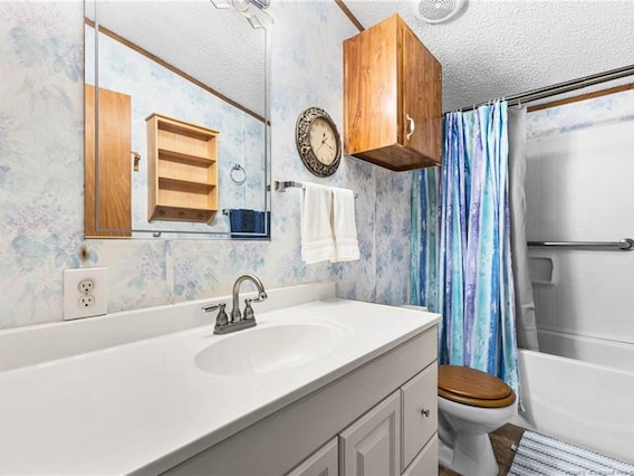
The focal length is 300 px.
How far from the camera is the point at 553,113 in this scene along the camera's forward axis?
220cm

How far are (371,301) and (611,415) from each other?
1282 millimetres

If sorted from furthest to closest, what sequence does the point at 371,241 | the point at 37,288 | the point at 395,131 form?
1. the point at 371,241
2. the point at 395,131
3. the point at 37,288

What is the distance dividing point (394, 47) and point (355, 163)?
1.75 ft

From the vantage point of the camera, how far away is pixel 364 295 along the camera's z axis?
160cm

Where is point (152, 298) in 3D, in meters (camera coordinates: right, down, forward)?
(-0.44, 0.16, 0.82)

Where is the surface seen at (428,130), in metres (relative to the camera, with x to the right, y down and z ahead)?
(0.57, -0.55, 1.50)

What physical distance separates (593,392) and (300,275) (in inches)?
63.5

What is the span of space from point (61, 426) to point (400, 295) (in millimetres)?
1746

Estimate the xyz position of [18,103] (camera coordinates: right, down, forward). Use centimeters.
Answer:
(-61, -28, 64)

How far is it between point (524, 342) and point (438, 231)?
832mm

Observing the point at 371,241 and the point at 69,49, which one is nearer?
the point at 69,49

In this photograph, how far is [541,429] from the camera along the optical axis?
5.25 ft

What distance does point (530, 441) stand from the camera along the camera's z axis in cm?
154

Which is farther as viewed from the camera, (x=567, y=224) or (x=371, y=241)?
(x=567, y=224)

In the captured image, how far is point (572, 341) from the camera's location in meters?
2.02

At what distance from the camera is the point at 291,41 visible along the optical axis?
4.06 ft

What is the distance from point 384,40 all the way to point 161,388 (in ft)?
4.90

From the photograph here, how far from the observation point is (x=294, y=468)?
54cm

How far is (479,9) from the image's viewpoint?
4.45ft

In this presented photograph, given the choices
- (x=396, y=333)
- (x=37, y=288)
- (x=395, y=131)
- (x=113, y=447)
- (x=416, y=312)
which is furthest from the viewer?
(x=395, y=131)

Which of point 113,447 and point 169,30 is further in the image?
point 169,30

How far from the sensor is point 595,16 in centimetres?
136
